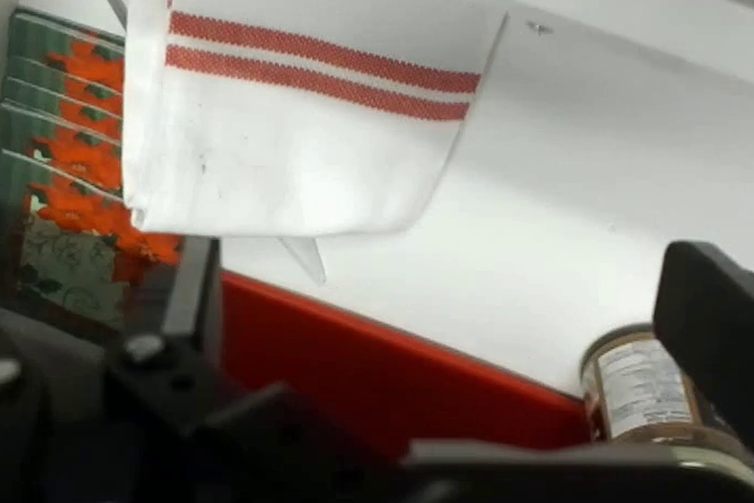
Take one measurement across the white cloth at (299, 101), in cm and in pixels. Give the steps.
Physical span ≈ 15.6 cm
Edges: (127, 55), (454, 143)
Span in pixels = √((454 - 127)² + (143 - 55)²) = 339 px
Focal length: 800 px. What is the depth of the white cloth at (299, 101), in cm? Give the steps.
Depth = focal length · physical span / span in pixels = 800 · 15.6 / 339 = 36.8 cm
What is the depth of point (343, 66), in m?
0.36
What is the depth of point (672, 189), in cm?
38.2
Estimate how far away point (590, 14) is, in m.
0.20
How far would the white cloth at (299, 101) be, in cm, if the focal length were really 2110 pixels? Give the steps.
Depth = focal length · physical span / span in pixels = 2110 · 15.6 / 339 = 97.1 cm
